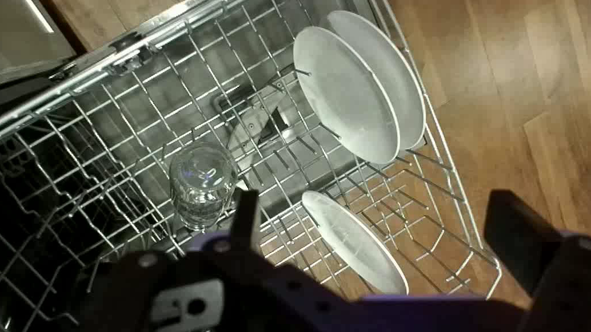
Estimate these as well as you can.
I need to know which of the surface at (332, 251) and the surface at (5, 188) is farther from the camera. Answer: the surface at (332, 251)
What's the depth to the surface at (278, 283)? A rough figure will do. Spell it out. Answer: nine centimetres
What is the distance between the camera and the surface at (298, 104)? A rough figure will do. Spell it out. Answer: sixty-five centimetres
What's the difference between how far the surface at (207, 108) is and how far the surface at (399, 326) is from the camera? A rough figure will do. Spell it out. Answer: fifty-one centimetres
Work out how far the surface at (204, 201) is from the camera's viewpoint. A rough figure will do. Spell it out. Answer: forty-seven centimetres
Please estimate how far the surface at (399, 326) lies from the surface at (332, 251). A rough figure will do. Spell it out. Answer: sixty-seven centimetres
